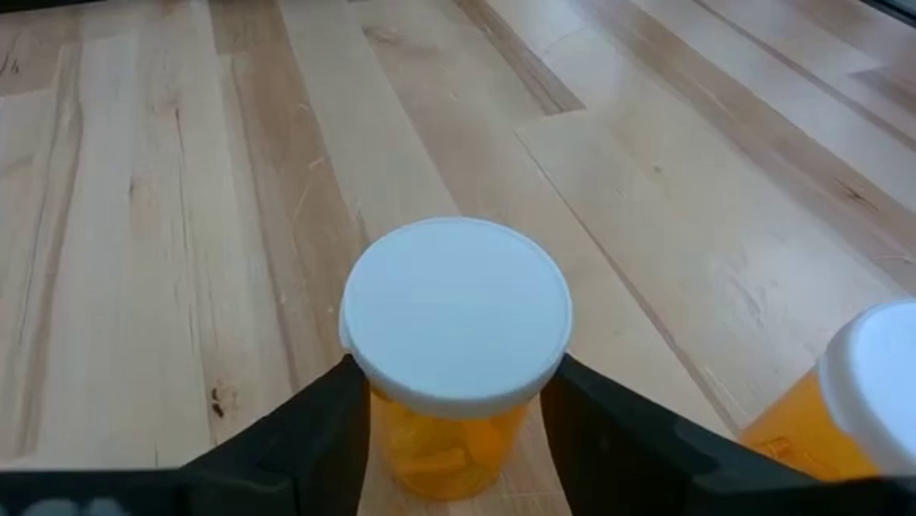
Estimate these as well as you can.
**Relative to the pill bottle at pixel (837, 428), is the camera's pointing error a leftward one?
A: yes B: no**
A

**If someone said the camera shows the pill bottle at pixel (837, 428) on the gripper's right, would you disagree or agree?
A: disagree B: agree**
B

